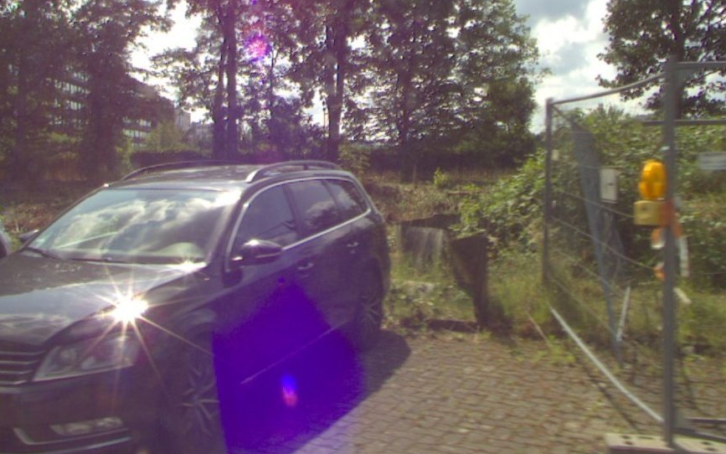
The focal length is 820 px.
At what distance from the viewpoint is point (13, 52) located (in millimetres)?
45274

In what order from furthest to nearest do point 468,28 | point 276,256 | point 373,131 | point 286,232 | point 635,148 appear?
point 373,131 > point 468,28 > point 635,148 > point 286,232 > point 276,256

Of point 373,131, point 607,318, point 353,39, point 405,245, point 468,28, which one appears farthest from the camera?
point 353,39

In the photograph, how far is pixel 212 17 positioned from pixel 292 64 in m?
8.16

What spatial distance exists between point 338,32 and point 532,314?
4847cm

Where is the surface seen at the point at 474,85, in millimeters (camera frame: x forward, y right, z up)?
(48546, 6407, 7974)

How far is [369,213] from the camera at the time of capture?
23.9ft

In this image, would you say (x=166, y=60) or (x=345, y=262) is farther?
(x=166, y=60)

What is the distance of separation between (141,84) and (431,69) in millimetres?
18531

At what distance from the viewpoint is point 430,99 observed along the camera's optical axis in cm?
4764

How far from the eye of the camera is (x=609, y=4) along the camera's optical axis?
51772 mm

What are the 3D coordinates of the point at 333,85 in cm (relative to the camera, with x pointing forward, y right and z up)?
(5187, -187, 866)

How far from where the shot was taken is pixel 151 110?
50.5 m

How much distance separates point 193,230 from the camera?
20.6 ft

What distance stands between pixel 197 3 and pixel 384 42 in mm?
14794

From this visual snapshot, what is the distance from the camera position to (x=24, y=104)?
1932 inches

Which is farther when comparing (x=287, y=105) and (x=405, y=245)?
(x=287, y=105)

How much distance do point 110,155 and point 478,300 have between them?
149 feet

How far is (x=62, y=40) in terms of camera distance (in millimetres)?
53365

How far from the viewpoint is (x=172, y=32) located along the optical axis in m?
59.2

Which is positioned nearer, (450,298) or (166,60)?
(450,298)

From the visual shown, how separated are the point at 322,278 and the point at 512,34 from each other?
146ft

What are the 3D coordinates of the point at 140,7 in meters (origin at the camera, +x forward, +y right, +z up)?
(48.00, -13.46, 12.75)
